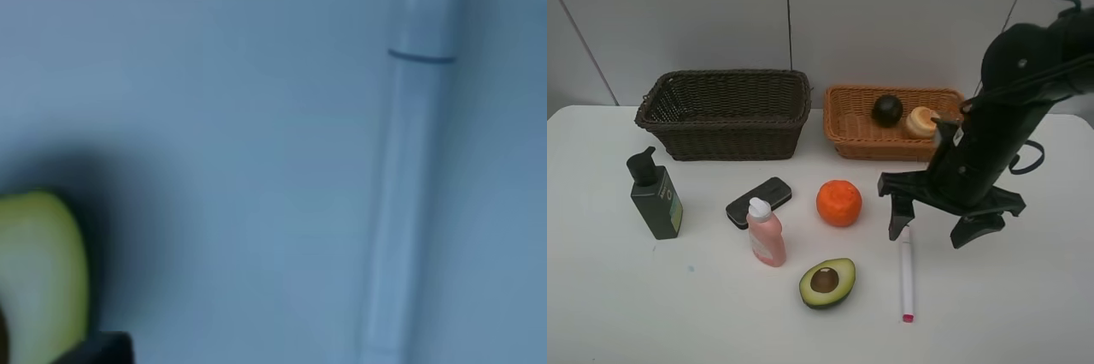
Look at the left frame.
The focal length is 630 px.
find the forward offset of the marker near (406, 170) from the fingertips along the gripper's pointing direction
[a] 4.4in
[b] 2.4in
b
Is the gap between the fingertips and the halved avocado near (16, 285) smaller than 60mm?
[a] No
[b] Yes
a
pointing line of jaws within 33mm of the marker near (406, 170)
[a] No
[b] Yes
b
